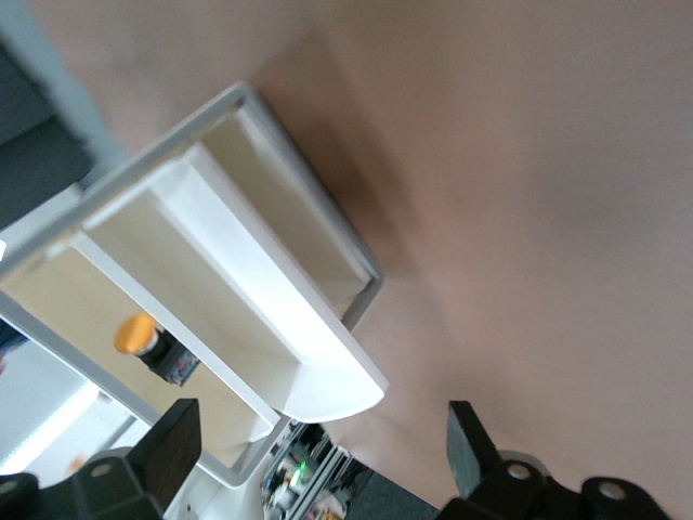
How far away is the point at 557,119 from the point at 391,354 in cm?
48.4

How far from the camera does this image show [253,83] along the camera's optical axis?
0.424 m

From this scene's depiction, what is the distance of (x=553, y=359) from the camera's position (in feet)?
1.477

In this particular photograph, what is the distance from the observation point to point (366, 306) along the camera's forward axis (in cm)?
51.6

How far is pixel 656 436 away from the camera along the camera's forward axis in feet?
1.437

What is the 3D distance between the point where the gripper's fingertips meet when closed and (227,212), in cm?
17.1

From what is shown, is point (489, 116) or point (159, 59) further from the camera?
point (159, 59)

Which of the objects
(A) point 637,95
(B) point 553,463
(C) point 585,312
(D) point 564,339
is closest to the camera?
(A) point 637,95

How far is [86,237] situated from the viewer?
1.036ft

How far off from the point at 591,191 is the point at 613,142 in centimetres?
4.0

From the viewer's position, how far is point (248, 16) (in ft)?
1.206

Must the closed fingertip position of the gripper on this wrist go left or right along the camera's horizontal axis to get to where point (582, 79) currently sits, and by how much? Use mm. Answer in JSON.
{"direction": "right", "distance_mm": 150}

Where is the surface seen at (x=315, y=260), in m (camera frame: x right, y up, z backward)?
(-0.046, 0.005, -0.562)

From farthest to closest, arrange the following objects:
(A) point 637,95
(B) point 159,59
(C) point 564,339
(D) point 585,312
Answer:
(B) point 159,59
(C) point 564,339
(D) point 585,312
(A) point 637,95

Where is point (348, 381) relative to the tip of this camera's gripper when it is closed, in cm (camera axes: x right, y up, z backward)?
(0.9, -5.1, -24.0)

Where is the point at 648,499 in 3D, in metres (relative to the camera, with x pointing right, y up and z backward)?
(0.067, -0.053, -0.094)

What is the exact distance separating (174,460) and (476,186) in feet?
0.991

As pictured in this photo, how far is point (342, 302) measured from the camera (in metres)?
0.531

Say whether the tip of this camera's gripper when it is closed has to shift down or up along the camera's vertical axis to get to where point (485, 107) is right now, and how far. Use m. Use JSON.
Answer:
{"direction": "up", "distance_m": 0.174}

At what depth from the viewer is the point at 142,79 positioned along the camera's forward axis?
543 millimetres

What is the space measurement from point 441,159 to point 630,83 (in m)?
0.144

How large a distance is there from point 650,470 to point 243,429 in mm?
471

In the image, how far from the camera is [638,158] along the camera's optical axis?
0.262 metres

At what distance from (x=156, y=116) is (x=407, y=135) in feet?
1.344

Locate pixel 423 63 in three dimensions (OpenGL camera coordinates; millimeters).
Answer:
(54, 146, -302)

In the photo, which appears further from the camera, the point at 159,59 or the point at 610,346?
the point at 159,59

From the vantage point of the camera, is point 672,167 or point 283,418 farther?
point 283,418
